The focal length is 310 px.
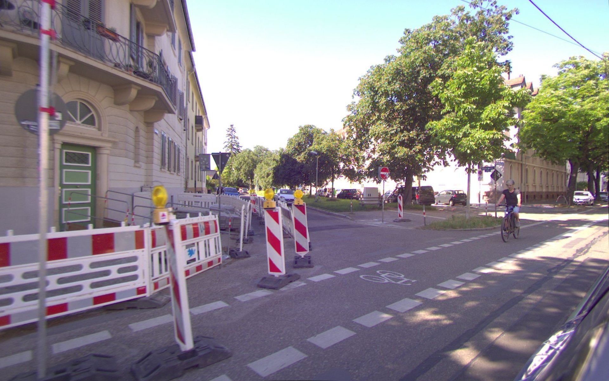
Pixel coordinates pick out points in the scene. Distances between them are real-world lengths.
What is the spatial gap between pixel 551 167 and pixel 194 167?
43069 millimetres

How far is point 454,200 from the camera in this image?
29941 mm

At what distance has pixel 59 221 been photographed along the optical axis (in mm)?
8337

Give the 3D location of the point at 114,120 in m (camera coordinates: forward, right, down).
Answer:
(9.62, -5.68, -1.96)

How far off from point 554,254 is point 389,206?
1477 centimetres

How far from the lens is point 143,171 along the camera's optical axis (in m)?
12.4

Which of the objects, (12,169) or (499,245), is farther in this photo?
(499,245)

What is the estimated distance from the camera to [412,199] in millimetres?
22623

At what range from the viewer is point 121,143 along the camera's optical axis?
9.85 metres

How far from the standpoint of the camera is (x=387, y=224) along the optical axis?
13897 millimetres

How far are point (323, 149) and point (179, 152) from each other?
1393cm

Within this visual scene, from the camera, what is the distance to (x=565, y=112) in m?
26.5

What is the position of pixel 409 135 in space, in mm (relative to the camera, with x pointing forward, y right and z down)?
(22203, 7655, -3517)

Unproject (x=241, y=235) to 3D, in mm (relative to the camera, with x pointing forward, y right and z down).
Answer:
(8317, -1544, 1245)

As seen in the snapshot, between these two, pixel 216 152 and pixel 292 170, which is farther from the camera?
pixel 292 170

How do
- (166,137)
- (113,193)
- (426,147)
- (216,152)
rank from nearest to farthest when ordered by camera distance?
1. (113,193)
2. (216,152)
3. (166,137)
4. (426,147)

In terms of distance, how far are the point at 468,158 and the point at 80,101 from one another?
14318 millimetres

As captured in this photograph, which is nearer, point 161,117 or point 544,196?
point 161,117

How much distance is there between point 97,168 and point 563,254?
40.7 ft

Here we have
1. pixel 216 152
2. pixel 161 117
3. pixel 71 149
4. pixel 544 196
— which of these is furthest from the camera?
pixel 544 196

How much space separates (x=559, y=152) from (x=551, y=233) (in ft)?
63.2

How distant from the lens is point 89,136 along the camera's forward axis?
28.6 ft

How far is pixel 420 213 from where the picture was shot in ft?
59.8
